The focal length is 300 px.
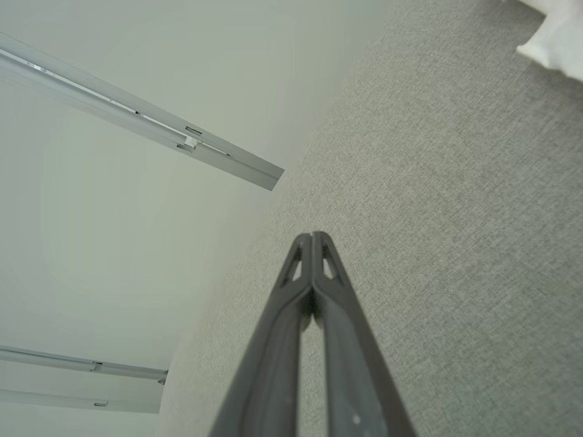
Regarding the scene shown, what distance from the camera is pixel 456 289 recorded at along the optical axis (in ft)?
0.482

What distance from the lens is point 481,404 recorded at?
123 mm

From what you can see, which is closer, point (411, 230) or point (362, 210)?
point (411, 230)

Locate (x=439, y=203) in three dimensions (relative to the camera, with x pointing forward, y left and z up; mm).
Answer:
(173, -87, 9)

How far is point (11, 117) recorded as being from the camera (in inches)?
21.40

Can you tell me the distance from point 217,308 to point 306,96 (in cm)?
47.4

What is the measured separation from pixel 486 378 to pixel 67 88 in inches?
27.81

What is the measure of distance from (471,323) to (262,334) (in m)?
0.116

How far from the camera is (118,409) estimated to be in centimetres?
93.4

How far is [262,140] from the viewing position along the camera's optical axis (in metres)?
0.712

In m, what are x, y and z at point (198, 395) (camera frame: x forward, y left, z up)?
(0.398, 0.124, -0.235)

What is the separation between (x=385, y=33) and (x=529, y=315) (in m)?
0.323

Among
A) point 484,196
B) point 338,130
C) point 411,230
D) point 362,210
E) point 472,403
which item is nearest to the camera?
point 472,403

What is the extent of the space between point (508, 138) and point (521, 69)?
43 mm

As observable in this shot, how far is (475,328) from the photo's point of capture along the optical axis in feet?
0.438

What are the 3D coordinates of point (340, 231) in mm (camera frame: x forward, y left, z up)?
(246, -40, -11)

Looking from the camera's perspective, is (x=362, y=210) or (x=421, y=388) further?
(x=362, y=210)

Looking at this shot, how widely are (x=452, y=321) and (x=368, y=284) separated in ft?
0.202

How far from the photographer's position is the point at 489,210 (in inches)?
5.78

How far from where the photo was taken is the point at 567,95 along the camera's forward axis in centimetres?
13.3

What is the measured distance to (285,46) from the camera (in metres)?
0.596

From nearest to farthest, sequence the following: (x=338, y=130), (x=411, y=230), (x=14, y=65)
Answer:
1. (x=411, y=230)
2. (x=338, y=130)
3. (x=14, y=65)

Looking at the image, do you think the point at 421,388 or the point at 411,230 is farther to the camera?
the point at 411,230
